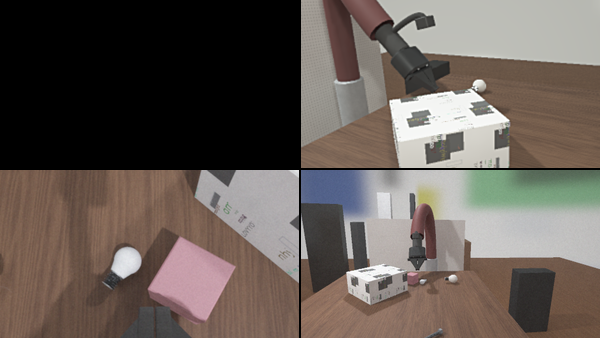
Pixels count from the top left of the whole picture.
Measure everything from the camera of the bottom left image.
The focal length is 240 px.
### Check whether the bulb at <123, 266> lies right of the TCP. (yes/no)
no

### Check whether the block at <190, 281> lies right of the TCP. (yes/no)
yes

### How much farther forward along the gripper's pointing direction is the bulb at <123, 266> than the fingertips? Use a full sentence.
Measured along the approach axis, the fingertips are short of the bulb at <123, 266> by 5.2 cm.

